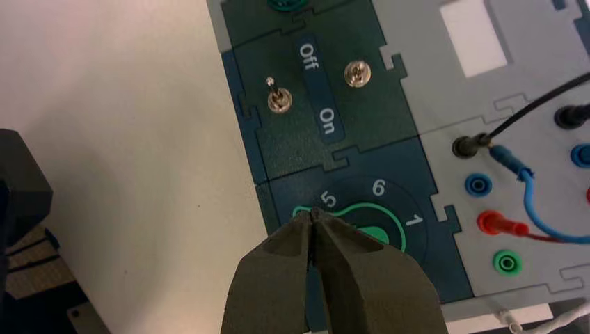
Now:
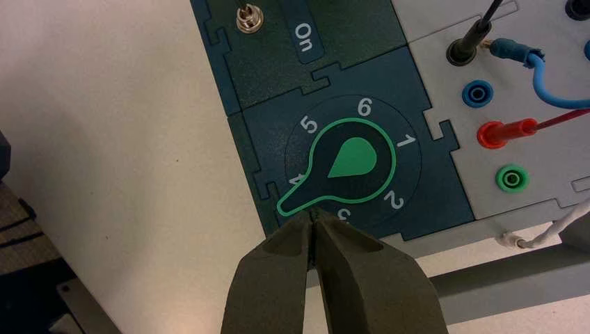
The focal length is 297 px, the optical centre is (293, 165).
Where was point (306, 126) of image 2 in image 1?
[326, 201]
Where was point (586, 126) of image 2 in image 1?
[572, 221]
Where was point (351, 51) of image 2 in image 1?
[369, 137]
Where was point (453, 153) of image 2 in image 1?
[455, 235]
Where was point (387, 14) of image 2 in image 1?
[401, 108]
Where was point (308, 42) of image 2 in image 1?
[331, 126]
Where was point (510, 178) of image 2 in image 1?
[505, 262]
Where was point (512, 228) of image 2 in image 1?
[508, 307]
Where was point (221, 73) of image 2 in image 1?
[251, 146]
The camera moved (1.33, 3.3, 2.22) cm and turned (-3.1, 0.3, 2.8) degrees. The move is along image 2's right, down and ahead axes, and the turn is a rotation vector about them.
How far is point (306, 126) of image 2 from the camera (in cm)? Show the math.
Same point in image 1: (326, 201)
Lens distortion: small
With the camera's turn undone = (326, 201) rotated by (3.1, -0.3, -2.8) degrees = (326, 183)
Disparity in y = 183 - 126 = 57 px
Pixels from centre = 183 - 165 = 18 px
Depth = (focal length * move down - pixels from centre * move ahead) / disparity = (297 * 3.3 - 18 * 2.22) / 57 = (980.1 - 39.96) / 57 = 940.14 / 57 = 16.5 cm
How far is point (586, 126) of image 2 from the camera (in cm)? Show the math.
Same point in image 1: (572, 221)
Lens distortion: small
With the camera's turn undone = (572, 221) rotated by (3.1, -0.3, -2.8) degrees = (569, 191)
Disparity in y = 191 - 126 = 65 px
Pixels from centre = 191 - 165 = 26 px
Depth = (focal length * move down - pixels from centre * move ahead) / disparity = (297 * 3.3 - 26 * 2.22) / 65 = (980.1 - 57.72) / 65 = 922.38 / 65 = 14.2 cm
